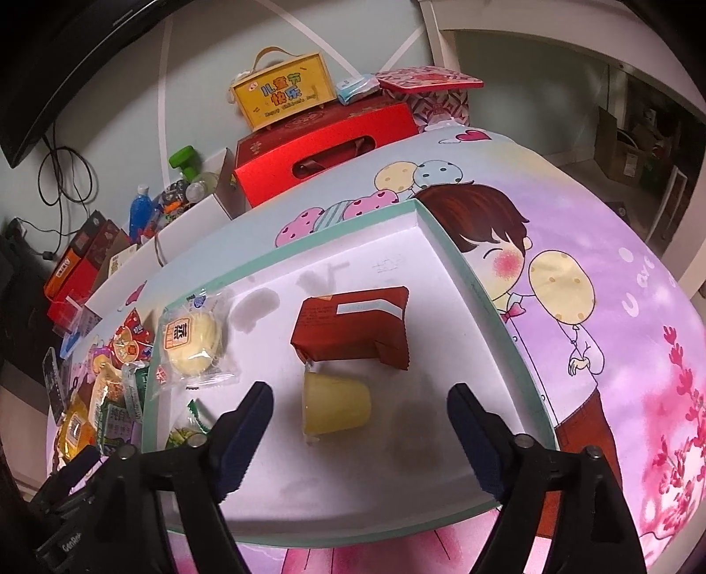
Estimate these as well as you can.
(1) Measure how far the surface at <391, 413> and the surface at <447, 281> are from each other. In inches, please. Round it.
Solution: 4
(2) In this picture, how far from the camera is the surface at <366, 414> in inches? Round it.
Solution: 6
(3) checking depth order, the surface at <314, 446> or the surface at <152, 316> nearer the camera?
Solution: surface at <314, 446>
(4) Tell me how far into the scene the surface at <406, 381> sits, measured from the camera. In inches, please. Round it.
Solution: 7
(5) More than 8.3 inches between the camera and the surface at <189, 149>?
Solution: Yes.
